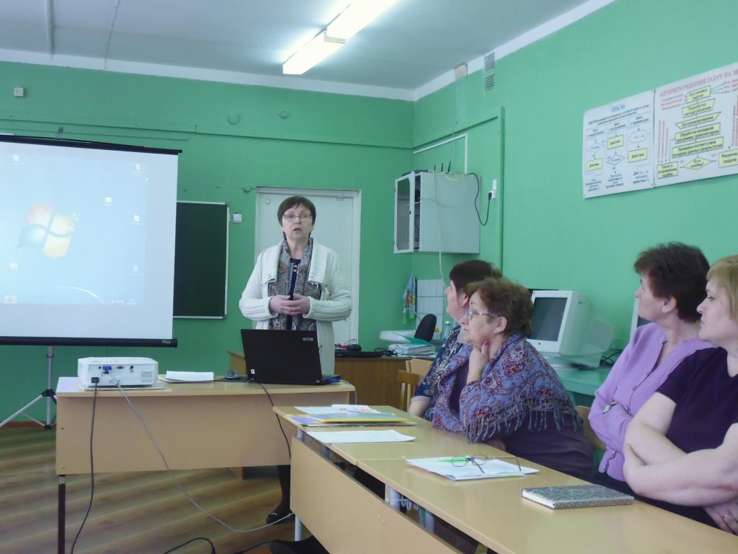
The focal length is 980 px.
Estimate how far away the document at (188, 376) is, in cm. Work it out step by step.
Opposite edges: (163, 376), (214, 377)
Physical span ≈ 22.8 cm
Span in the image = √((214 − 163)² + (377 − 376)²) = 51 px
Depth = focal length × physical span / span in the image = 980 × 22.8 / 51 = 438.1 cm
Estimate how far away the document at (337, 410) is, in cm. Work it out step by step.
Opposite edges: (298, 410), (372, 408)
Physical span ≈ 27.4 cm
Span in the image = √((372 − 298)² + (410 − 408)²) = 74 px
Depth = focal length × physical span / span in the image = 980 × 27.4 / 74 = 362.9 cm
